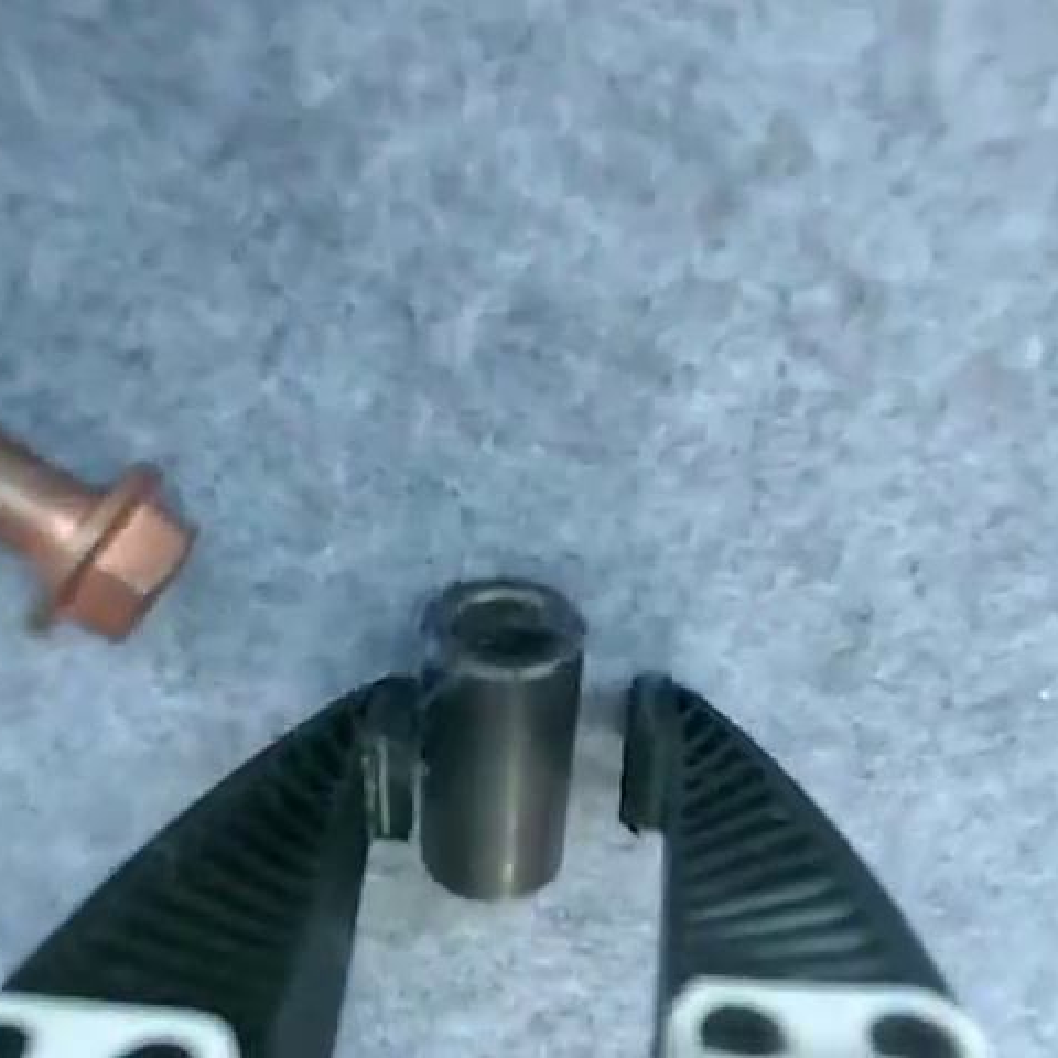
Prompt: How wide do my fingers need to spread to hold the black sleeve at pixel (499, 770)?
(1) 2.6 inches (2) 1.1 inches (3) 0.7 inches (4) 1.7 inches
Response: (3) 0.7 inches

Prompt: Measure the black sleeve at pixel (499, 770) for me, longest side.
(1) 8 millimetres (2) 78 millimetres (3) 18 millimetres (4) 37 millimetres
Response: (4) 37 millimetres

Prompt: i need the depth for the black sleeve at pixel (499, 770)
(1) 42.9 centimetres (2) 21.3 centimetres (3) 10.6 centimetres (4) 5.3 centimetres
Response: (3) 10.6 centimetres

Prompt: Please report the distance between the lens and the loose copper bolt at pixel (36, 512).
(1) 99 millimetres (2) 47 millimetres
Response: (1) 99 millimetres

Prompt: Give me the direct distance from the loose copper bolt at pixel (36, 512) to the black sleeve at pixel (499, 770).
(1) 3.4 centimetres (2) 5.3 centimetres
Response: (2) 5.3 centimetres

